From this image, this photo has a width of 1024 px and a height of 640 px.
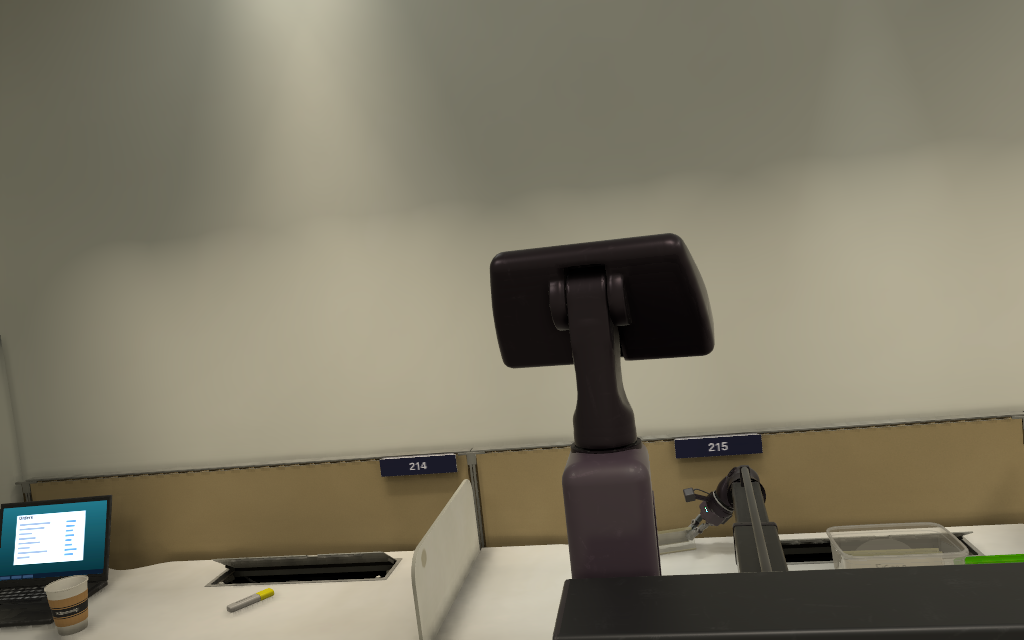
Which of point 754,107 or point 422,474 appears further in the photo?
point 422,474

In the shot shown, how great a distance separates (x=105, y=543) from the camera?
2.068 metres

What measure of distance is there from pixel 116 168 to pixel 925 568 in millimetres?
2238

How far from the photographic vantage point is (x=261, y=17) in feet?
6.826

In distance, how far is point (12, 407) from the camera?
2313 mm

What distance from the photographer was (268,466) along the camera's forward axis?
7.057 ft

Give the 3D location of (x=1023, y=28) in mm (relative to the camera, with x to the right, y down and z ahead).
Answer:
(1195, -681, 1788)

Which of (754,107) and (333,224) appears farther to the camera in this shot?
(333,224)

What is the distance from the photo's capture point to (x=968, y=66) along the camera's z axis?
1814mm

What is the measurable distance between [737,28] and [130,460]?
6.778 feet

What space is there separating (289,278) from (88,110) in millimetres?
764

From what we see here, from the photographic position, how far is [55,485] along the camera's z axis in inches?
89.05

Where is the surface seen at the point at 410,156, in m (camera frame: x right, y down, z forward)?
(-0.272, -0.438, 2.048)

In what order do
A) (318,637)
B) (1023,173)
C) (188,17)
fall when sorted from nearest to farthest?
(318,637) < (1023,173) < (188,17)

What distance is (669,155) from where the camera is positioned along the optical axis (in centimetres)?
194.1

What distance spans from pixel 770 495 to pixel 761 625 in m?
1.468

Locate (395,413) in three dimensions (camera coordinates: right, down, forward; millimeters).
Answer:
(-323, 259, 2119)

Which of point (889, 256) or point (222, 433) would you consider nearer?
point (889, 256)

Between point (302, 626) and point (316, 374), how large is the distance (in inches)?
27.76

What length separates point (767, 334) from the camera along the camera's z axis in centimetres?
194.1

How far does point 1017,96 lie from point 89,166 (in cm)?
244.0

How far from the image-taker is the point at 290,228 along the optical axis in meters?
2.121

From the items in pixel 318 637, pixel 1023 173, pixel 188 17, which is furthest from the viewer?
pixel 188 17
